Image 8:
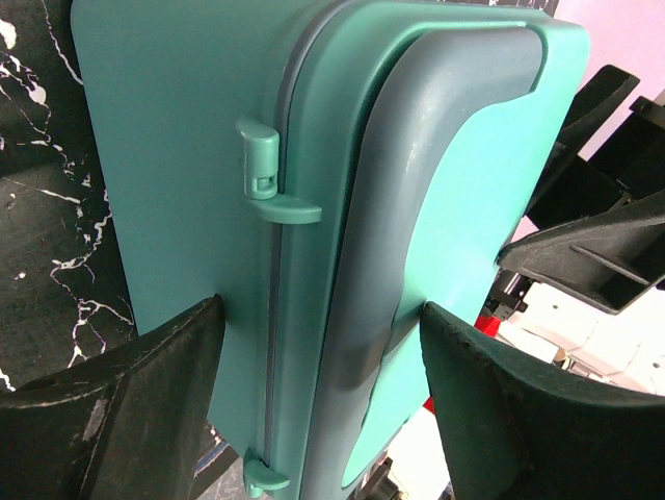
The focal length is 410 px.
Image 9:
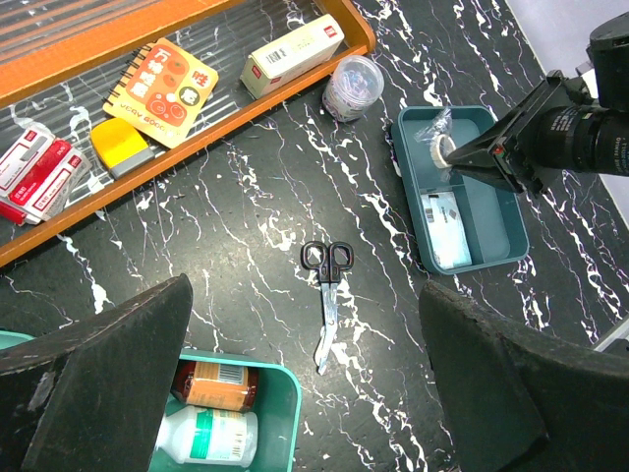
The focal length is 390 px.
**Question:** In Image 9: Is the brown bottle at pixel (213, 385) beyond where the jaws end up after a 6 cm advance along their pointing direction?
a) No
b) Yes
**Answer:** a)

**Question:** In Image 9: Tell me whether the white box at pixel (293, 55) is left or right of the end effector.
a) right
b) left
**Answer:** b)

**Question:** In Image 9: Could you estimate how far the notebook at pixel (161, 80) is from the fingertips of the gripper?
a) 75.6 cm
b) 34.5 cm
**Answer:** b)

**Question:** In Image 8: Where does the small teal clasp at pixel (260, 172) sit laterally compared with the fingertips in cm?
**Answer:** Left by 1.3 cm

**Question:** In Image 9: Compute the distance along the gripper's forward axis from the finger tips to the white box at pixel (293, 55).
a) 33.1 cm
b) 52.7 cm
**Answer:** a)

